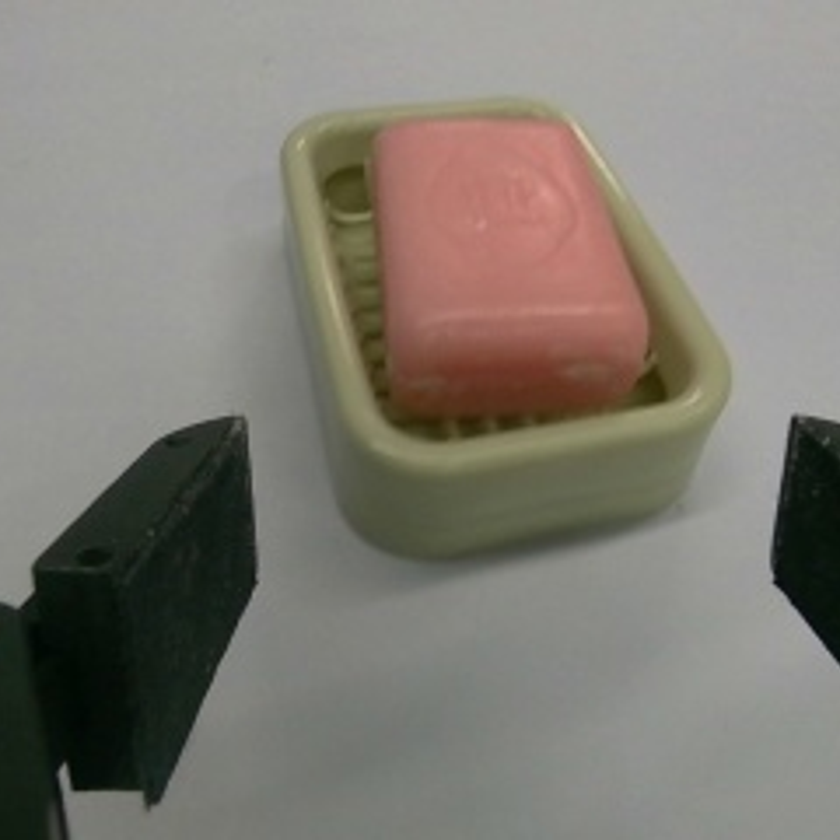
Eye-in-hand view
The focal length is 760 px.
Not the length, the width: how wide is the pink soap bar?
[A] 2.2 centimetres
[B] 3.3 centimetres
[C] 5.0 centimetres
C
